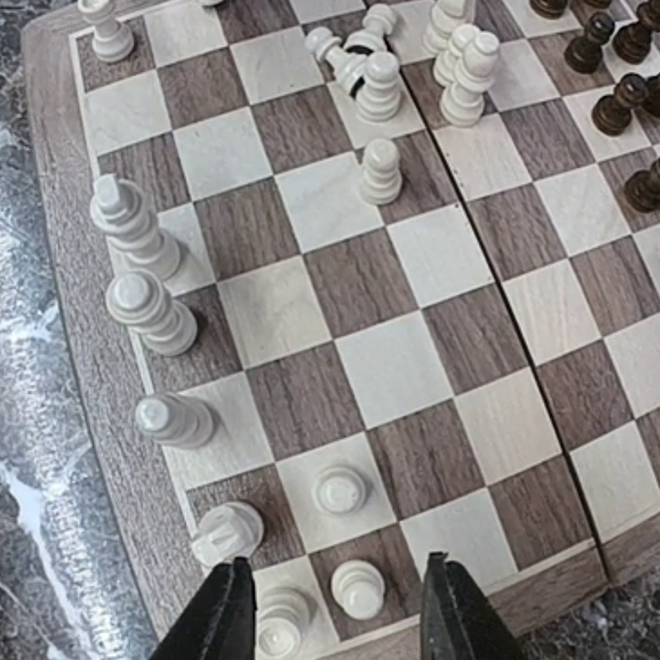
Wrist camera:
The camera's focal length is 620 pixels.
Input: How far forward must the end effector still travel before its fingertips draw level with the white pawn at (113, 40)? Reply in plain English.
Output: Counting only the direction the gripper points, the white pawn at (113, 40) is ahead of the jaw tips by 17.4 centimetres.
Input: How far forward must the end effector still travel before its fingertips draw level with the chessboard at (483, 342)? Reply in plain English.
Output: Counting only the direction the gripper points, the chessboard at (483, 342) is ahead of the jaw tips by 10.7 centimetres.
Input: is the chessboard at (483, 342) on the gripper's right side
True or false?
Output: true
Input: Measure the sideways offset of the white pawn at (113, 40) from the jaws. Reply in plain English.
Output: The left/right displacement of the white pawn at (113, 40) relative to the tool tip is 8.7 centimetres to the left.
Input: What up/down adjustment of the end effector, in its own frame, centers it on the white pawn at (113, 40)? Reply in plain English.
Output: For the arm to point straight at the white pawn at (113, 40), its up/down shift in the end effector's frame is 7.5 centimetres up.
